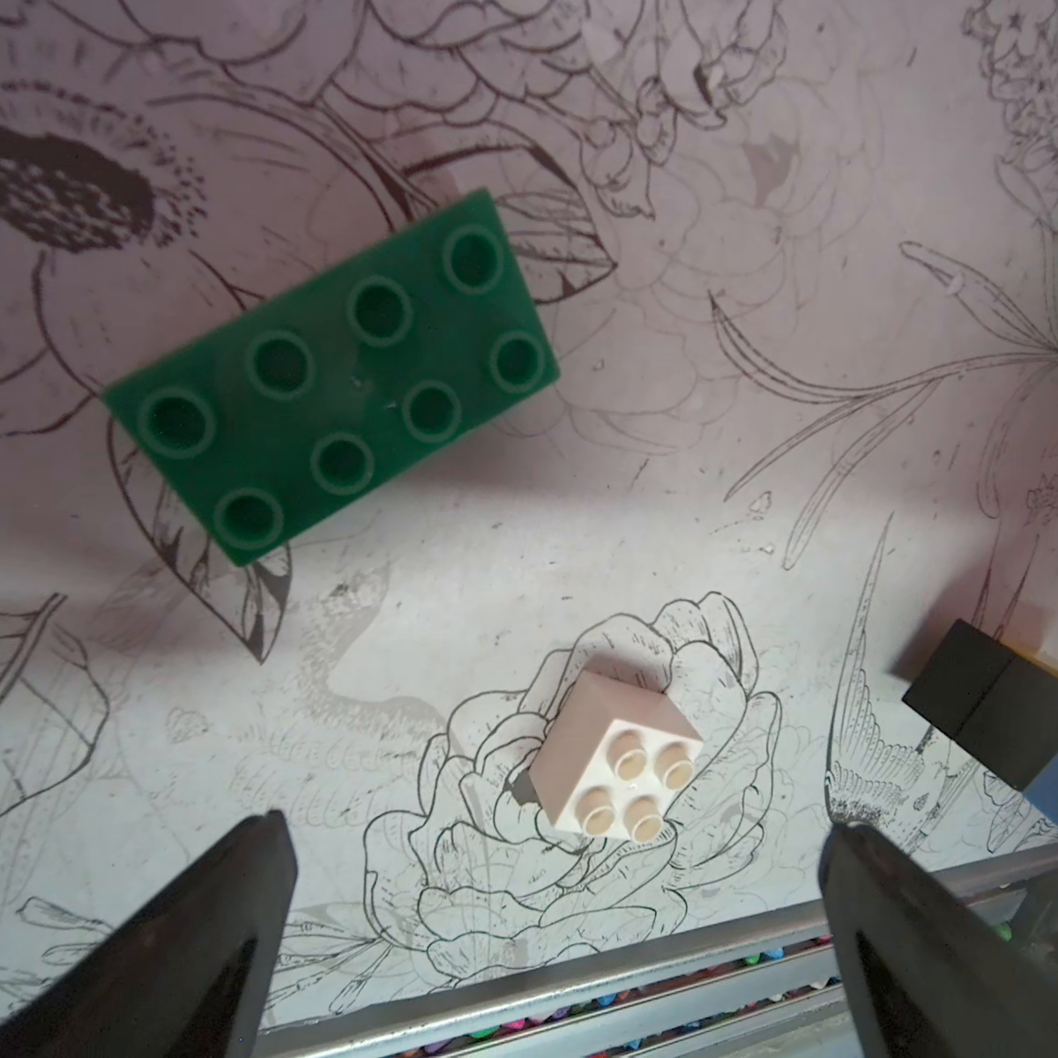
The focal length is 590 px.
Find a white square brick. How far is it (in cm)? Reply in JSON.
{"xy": [622, 743], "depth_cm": 14.2}
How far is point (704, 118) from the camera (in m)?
0.118
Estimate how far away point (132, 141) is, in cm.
8.9
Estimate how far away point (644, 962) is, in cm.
21.3
